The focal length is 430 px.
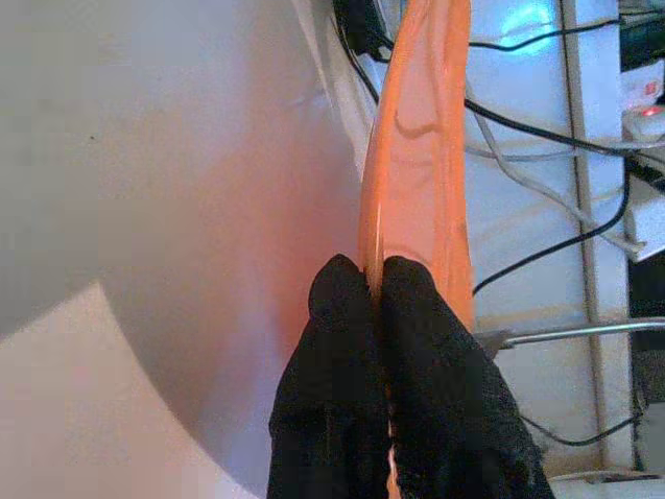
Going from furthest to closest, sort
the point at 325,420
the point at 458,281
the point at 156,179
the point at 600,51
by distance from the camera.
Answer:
the point at 600,51
the point at 458,281
the point at 156,179
the point at 325,420

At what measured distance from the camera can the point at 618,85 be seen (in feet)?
1.31

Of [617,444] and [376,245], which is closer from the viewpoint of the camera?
[376,245]

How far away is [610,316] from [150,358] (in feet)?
1.96

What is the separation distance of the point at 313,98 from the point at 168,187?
0.556ft

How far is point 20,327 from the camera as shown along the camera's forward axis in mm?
74

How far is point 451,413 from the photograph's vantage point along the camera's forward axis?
6.0 cm

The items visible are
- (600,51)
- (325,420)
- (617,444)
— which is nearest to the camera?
(325,420)

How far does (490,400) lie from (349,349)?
0.02 meters

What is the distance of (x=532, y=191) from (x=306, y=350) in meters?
0.48

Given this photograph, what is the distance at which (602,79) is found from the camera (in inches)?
15.71

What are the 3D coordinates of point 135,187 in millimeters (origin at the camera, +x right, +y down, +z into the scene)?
(-47, -15, 100)

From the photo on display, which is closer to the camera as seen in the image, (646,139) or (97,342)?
(97,342)

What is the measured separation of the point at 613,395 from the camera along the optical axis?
604mm

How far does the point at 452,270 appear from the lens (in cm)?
26.8

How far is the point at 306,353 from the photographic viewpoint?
68mm

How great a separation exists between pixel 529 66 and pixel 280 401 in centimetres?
45.2

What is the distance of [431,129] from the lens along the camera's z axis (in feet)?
0.67

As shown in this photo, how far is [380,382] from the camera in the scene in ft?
0.21

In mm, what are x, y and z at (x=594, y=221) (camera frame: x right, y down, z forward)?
(288, -30, 462)

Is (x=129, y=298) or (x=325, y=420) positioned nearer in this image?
(x=325, y=420)

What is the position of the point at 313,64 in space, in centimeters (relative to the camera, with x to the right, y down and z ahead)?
(-1.3, -12.1, 27.6)
